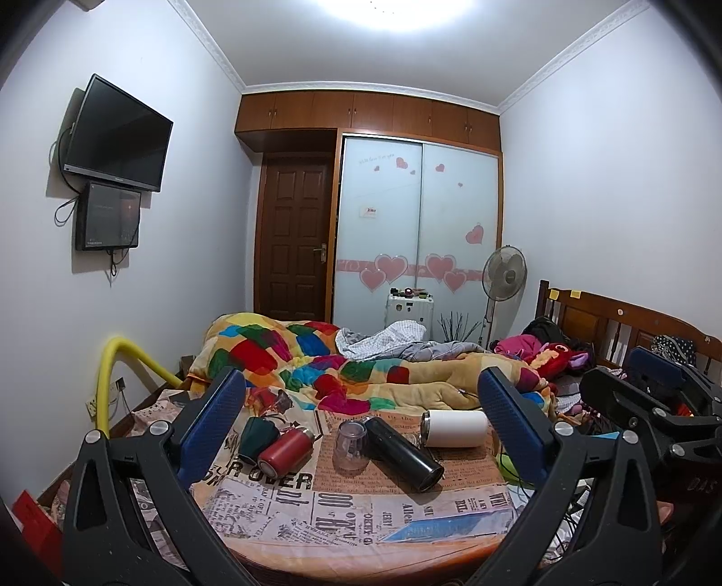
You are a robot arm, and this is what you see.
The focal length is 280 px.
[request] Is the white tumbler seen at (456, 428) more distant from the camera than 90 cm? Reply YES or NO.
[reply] NO.
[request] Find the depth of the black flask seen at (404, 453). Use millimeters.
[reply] About 435 mm.
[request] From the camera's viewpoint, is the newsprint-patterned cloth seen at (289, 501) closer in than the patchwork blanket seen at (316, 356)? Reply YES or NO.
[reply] YES.
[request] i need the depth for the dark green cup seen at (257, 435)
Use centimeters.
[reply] Somewhere near 45.2 cm.
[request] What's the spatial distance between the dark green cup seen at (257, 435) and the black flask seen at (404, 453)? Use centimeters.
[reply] It comes to 27.7 cm.
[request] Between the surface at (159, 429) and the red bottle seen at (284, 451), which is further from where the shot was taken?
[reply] That would be the red bottle seen at (284, 451).
